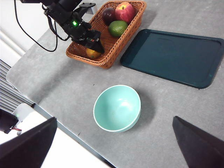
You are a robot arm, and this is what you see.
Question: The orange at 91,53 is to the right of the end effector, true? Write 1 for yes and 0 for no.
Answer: 0

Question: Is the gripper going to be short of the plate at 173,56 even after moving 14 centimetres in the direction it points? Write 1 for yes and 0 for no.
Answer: 1

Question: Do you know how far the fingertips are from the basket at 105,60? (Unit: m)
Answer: The gap is 0.355 metres.

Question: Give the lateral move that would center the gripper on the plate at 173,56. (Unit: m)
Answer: It's 0.167 metres right.

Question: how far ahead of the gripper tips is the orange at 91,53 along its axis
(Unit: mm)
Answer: 431 millimetres from the fingertips.

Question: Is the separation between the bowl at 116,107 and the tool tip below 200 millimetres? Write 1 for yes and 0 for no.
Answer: 0

